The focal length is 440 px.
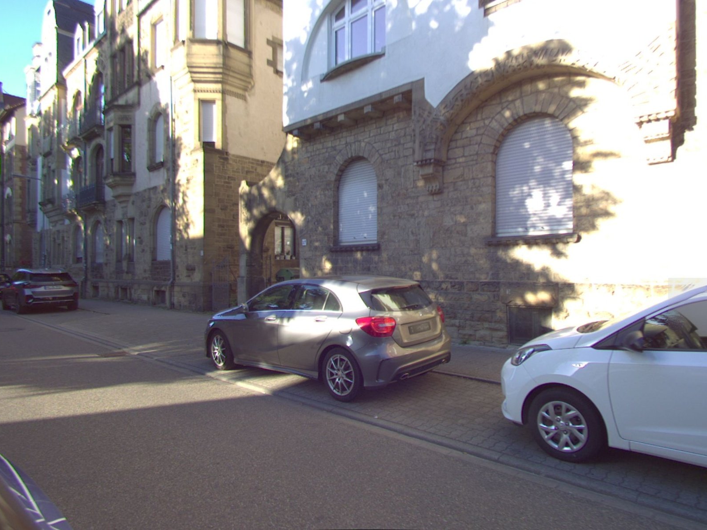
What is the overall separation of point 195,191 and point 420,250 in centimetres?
951

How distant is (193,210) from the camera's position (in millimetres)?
15510

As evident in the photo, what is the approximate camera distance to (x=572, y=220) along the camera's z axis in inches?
278

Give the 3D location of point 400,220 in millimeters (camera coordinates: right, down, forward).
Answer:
(1000, -912, 9238)

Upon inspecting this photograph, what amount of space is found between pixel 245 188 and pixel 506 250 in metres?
8.28

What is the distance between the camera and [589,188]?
6693mm

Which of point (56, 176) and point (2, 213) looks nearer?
point (56, 176)

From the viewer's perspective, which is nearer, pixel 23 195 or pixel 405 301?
pixel 405 301

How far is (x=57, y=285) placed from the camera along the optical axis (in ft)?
54.5

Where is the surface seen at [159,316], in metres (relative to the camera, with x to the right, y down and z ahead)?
(-6.16, 1.59, 14.34)

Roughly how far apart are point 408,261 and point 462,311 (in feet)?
5.46

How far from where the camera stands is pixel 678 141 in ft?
19.3

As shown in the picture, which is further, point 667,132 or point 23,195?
point 23,195

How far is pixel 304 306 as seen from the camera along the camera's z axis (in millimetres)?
5677

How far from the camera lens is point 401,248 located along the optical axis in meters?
9.26

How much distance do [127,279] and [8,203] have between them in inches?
1046

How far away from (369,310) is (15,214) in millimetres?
41127

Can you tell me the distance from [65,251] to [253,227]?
18939mm

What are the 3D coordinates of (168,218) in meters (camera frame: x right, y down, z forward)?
(-7.10, -1.75, 17.31)

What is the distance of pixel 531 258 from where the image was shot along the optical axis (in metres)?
7.34

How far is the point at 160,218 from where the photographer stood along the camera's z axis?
17.8m

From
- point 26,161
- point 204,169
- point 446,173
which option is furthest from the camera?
point 26,161

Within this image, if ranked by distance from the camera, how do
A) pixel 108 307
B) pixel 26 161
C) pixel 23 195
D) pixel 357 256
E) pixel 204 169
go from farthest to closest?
pixel 23 195, pixel 26 161, pixel 108 307, pixel 204 169, pixel 357 256
